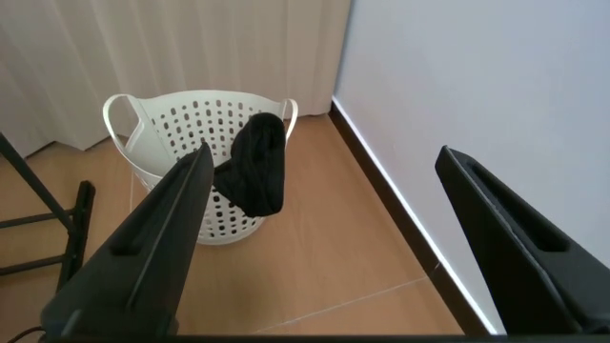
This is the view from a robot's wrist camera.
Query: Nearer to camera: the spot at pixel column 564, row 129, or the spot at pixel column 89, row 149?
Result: The spot at pixel column 564, row 129, by the look of it.
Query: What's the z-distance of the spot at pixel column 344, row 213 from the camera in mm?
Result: 1058 mm, roughly.
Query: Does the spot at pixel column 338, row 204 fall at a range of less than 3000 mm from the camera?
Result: yes
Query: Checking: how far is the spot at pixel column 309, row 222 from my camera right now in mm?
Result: It's roughly 1021 mm from the lens.
